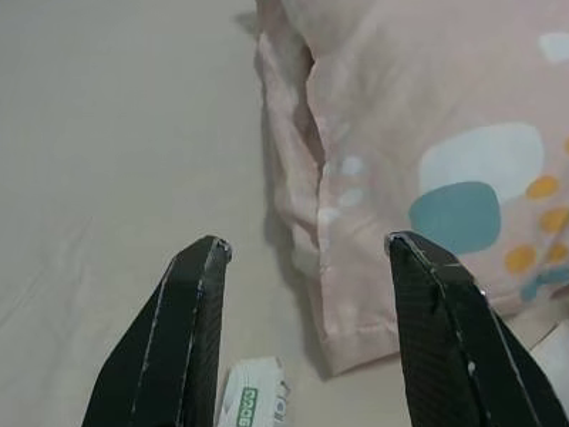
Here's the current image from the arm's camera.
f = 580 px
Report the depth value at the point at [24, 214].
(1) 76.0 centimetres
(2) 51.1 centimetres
(2)
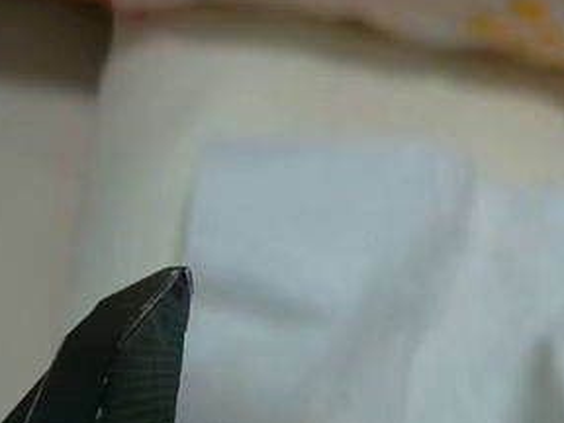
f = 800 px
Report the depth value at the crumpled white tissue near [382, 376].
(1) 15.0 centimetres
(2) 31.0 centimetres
(1)
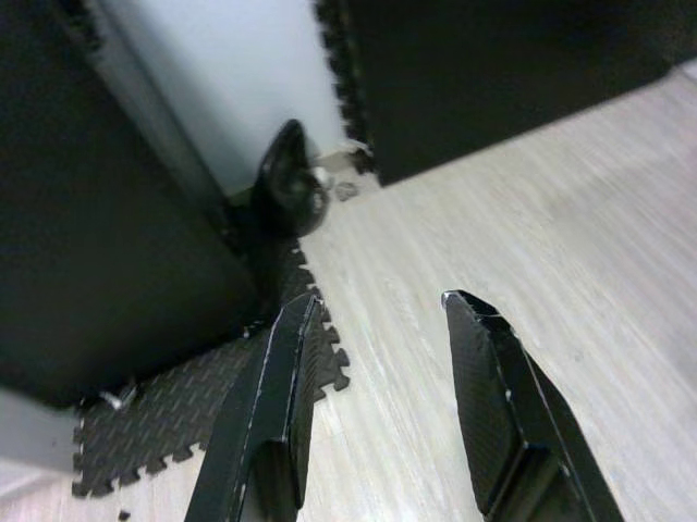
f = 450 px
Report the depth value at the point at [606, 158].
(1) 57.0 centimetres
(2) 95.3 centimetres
(2)
